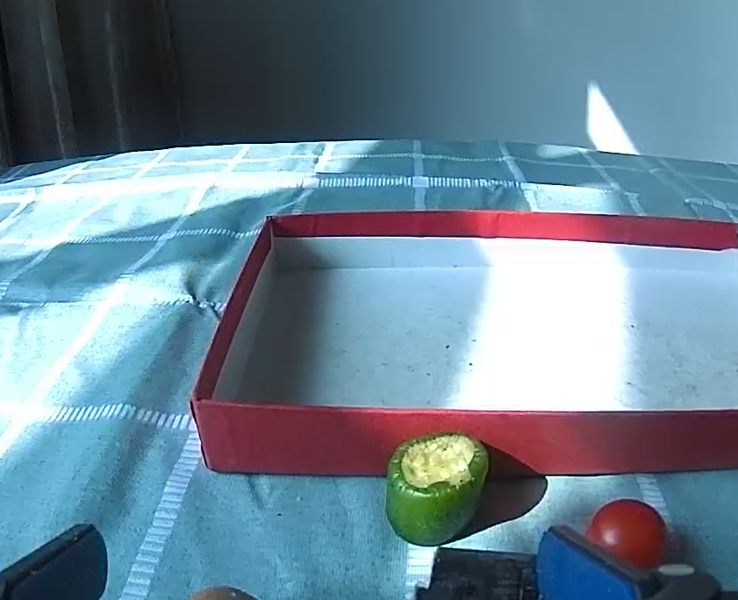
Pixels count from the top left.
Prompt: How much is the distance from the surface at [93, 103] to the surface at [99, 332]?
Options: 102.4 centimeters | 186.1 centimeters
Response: 102.4 centimeters

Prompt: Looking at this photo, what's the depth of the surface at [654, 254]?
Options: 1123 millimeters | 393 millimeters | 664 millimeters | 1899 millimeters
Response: 393 millimeters

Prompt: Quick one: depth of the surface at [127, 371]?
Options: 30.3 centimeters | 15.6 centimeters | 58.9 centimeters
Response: 30.3 centimeters

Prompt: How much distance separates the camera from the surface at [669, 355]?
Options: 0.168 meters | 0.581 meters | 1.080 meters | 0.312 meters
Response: 0.312 meters

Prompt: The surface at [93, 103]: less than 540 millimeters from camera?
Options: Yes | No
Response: No

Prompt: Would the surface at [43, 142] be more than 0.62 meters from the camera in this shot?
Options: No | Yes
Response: Yes

